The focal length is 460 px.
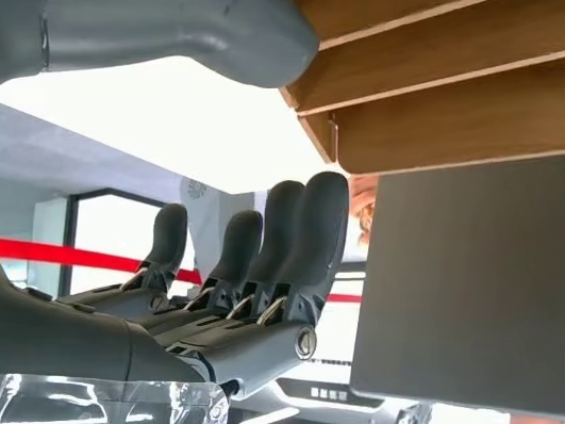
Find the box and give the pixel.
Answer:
(462, 76)

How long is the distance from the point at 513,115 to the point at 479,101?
13 mm

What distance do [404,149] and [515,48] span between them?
2.04 inches

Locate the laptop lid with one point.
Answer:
(547, 290)

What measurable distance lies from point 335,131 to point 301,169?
1.439 feet

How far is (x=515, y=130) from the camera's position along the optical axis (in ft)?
0.54

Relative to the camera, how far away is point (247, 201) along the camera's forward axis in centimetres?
163.1

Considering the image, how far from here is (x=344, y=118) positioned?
197 millimetres

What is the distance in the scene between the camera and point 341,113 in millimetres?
198

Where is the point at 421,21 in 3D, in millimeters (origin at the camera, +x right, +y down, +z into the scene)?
(48, -65, 160)

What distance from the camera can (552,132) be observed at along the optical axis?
0.16 m

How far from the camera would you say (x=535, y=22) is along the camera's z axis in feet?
0.47

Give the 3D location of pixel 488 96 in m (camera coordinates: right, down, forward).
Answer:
(0.076, -0.042, 0.171)

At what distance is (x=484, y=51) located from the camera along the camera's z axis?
5.82 inches

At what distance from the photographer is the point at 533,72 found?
0.17 m
